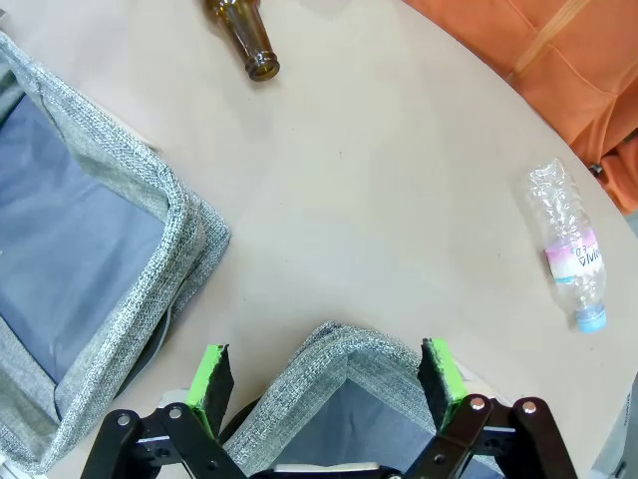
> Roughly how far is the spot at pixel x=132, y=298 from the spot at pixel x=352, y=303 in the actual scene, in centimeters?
16.5 cm
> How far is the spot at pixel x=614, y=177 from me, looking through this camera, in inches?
13.2 in
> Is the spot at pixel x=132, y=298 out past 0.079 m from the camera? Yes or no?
yes
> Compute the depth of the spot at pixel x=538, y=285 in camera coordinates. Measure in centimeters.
29.8 cm
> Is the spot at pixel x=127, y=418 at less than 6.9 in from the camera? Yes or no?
yes
